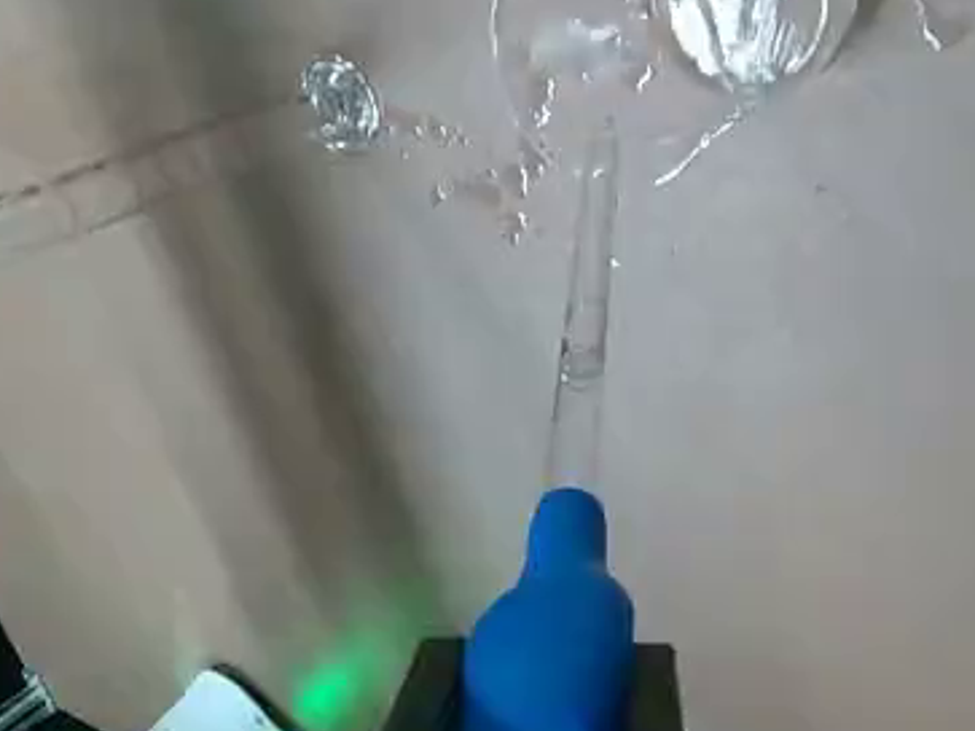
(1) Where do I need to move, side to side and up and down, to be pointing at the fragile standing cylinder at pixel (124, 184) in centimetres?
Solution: 22 cm to the left, then 8 cm up.
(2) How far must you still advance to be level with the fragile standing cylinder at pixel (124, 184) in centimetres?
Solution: ~35 cm.
